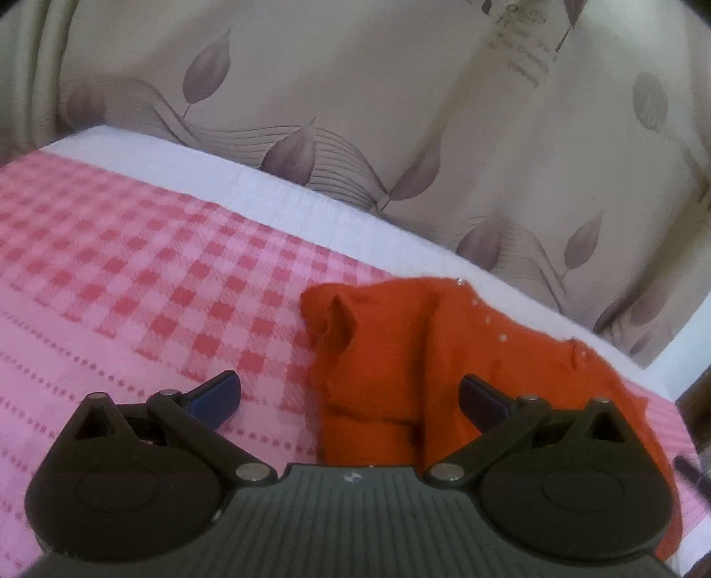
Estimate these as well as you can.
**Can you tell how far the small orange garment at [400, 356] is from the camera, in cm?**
17.6 centimetres

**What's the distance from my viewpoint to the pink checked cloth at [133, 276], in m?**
0.171 metres

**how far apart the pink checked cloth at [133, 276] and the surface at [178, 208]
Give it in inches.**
3.5 inches

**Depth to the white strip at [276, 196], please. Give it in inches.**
12.3 inches

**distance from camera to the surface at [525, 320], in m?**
0.347 metres

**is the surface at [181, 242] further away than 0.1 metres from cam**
yes

